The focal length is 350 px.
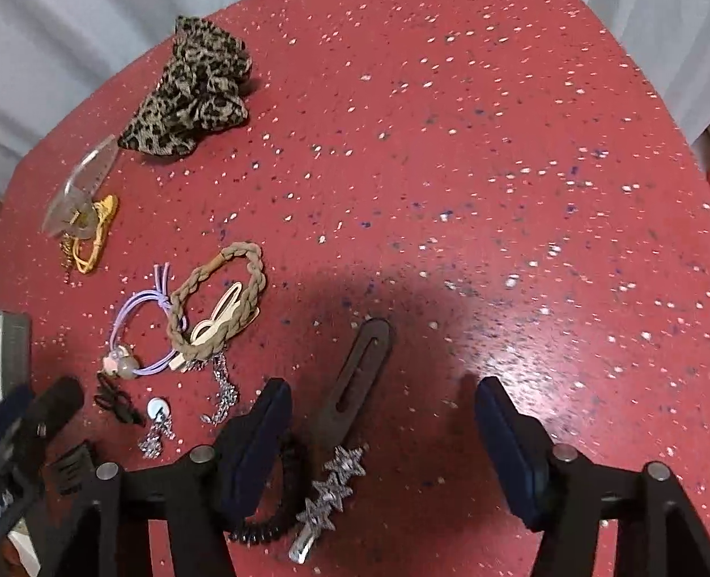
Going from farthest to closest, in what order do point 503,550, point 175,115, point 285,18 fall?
point 285,18 → point 175,115 → point 503,550

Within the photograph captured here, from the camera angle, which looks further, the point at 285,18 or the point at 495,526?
the point at 285,18

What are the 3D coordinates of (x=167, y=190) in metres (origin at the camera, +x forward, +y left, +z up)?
(0.188, 0.116, 0.060)

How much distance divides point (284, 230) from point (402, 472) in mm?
118

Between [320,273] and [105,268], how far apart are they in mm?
158

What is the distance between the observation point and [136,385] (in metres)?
0.163

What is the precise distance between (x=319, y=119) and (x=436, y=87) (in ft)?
0.214

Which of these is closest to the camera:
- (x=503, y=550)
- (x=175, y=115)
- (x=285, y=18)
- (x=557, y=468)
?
(x=557, y=468)

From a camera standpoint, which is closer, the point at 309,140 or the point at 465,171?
the point at 465,171

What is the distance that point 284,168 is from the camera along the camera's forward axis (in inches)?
6.66

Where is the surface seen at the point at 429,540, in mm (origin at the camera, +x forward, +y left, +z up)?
(115, -29, -104)

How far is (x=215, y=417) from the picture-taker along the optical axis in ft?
0.485

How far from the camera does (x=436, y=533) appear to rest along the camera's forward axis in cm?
11.5

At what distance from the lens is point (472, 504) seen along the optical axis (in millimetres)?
115

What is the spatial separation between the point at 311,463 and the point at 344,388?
36 millimetres

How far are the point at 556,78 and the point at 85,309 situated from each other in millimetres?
332

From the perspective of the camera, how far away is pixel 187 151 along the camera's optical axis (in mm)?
186

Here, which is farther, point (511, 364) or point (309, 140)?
point (309, 140)

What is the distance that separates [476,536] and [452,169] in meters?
0.162

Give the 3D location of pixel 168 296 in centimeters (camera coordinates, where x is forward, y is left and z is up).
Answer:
(16.8, 10.0, -0.4)

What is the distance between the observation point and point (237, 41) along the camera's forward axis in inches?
7.42

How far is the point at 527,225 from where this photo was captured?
0.446 feet

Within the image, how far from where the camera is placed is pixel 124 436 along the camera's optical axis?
15.9 centimetres
